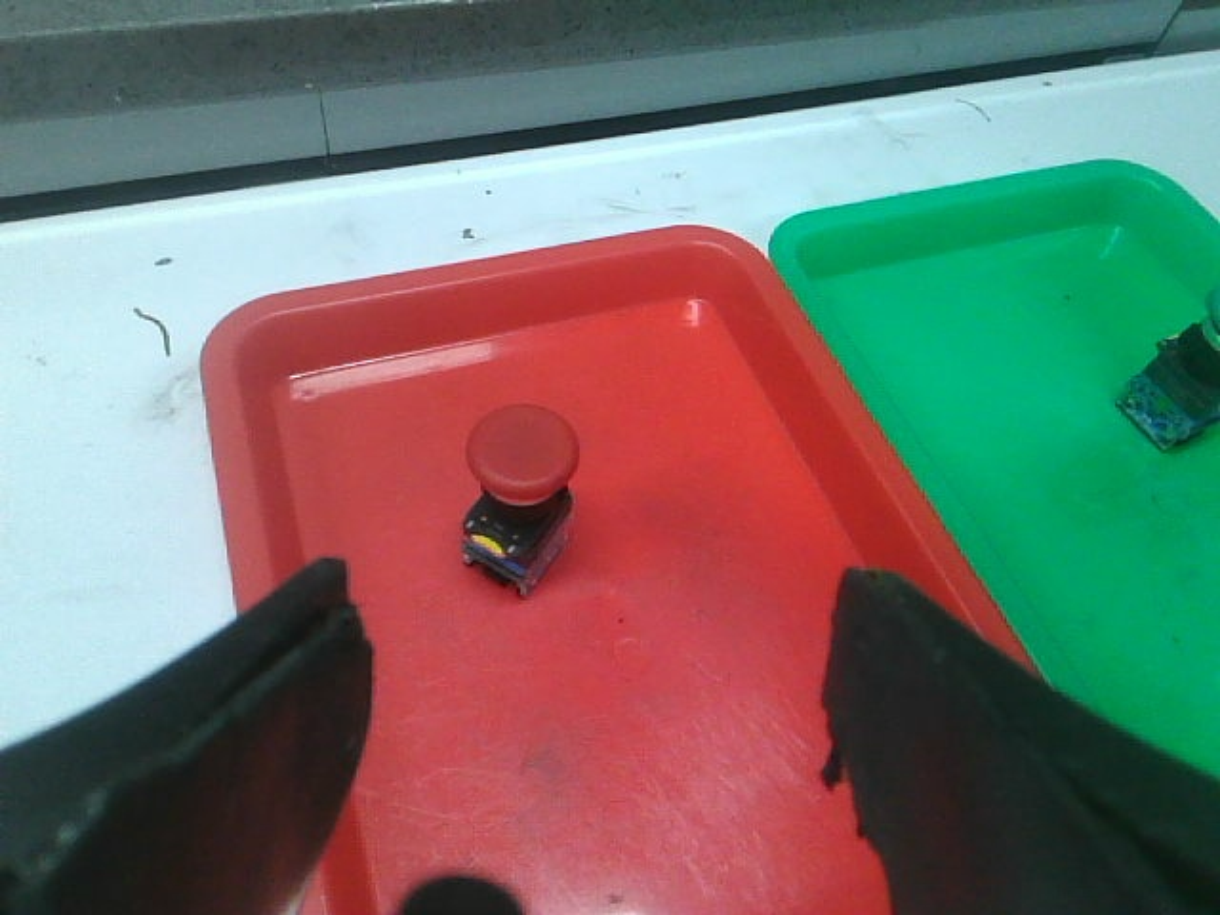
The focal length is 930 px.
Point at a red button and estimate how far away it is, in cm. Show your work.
Position in the image: (523, 448)
Opposite edges: (467, 454), (578, 454)
Span in the image = 578 − 467 = 111 px
Physical span ≈ 3.7 cm
Distance from the camera = focal length × physical span / span in the image = 930 × 3.7 / 111 = 31.0 cm
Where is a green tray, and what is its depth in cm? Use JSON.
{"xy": [988, 313], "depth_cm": 49.1}
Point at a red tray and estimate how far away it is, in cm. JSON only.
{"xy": [603, 742], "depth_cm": 33.1}
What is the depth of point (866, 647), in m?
0.102
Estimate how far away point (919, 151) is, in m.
0.579
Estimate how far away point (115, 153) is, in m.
0.459
